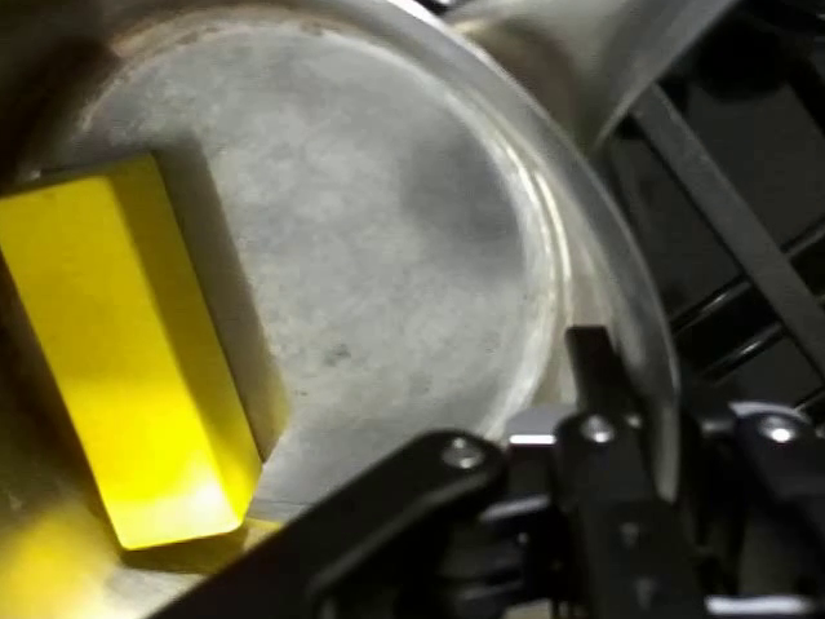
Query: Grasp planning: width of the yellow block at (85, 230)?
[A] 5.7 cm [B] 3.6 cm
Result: [B] 3.6 cm
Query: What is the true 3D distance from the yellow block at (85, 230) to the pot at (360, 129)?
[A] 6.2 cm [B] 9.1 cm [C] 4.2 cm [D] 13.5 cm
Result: [A] 6.2 cm
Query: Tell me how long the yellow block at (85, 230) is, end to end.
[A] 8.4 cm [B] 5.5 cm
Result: [A] 8.4 cm
